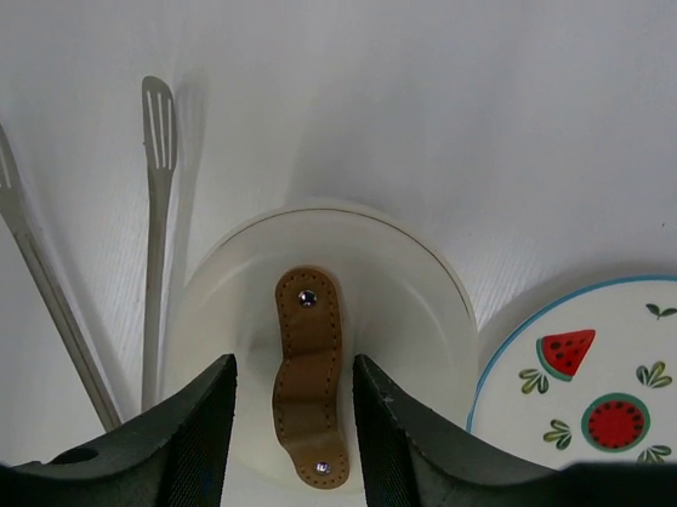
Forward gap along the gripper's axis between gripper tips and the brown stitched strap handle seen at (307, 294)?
Estimated 8 mm.
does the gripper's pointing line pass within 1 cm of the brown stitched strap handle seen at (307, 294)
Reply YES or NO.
NO
